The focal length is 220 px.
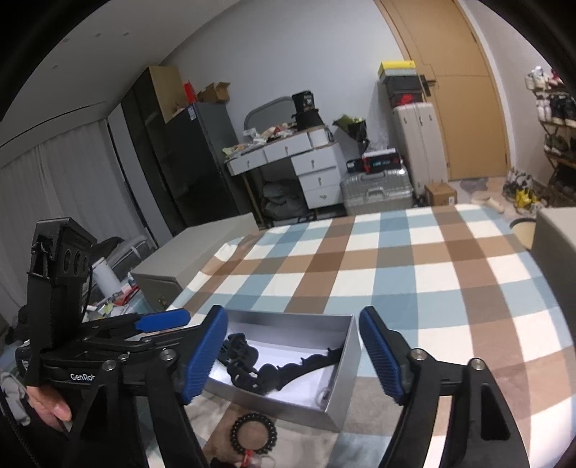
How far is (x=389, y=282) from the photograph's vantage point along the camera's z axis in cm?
30.2

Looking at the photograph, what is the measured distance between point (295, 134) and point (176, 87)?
1788 millimetres

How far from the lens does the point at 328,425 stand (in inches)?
5.49

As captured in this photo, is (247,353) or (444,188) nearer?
(247,353)

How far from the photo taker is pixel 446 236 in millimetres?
336

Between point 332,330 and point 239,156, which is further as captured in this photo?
point 239,156

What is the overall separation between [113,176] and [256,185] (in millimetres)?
2364

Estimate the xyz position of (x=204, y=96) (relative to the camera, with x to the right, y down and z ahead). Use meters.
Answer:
(-0.957, -1.640, 1.808)

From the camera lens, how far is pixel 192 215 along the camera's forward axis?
2401 mm

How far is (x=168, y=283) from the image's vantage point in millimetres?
508

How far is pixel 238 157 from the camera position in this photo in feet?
5.855

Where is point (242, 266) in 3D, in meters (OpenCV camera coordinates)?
(-0.122, 0.038, 0.508)

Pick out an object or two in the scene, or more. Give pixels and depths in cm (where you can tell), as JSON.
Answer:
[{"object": "desk", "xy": [449, 288], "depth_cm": 24.1}, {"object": "black bead bracelet", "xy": [253, 434]}, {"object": "silver box", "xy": [343, 364], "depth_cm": 15.5}]

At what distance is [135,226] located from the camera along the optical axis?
8.967ft

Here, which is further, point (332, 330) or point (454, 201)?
point (454, 201)

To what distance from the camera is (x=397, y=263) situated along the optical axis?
0.330m

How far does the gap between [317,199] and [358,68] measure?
130.0 cm

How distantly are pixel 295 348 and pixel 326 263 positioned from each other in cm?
18.9
